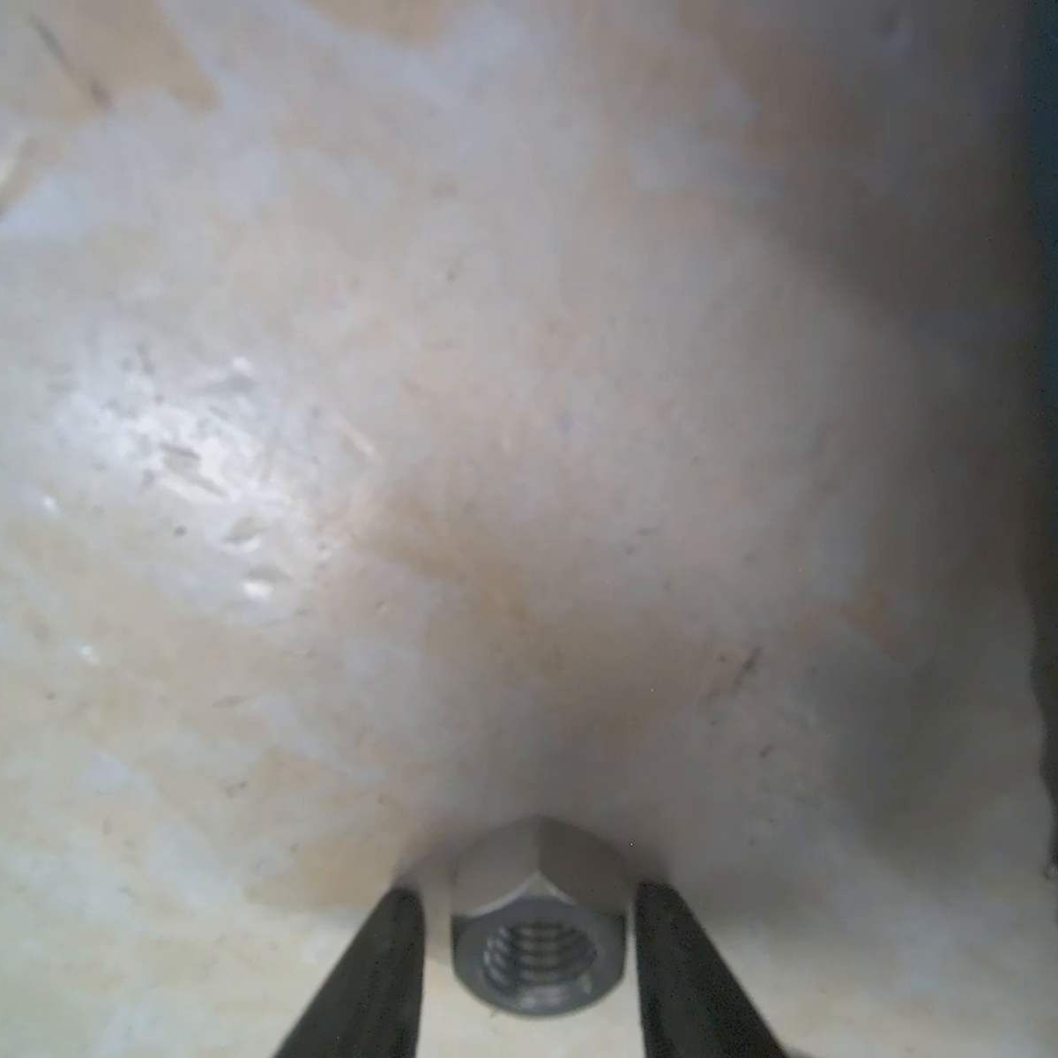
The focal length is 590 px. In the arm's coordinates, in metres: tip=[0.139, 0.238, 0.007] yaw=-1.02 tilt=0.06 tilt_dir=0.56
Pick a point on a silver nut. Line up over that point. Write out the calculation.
Silver nut: pixel (528, 951)
Where the gripper would land: (536, 899)
Error right in the picture: about -0.002 m
Error up in the picture: about -0.003 m
Picture right, in the arm's axes = (cos(yaw), sin(yaw)) = (cos(-1.02), sin(-1.02)) = (0.523, -0.852)
Picture up, in the arm's axes = (-sin(yaw), cos(yaw)) = (0.852, 0.523)
Move = error right * picture right + error up * picture up = -0.002 * (0.523, -0.852) + (-0.003) * (0.852, 0.523) = (-0.004, 0.000) m
Target = tip + move = (0.139, 0.238) + (-0.004, 0.000) = (0.135, 0.238) m
Length of the move = sqrt((-0.004)^2 + 0.000^2) = 0.004 m
Lined up before the move (within 0.02 m)? 0.004 < 0.02, so yes
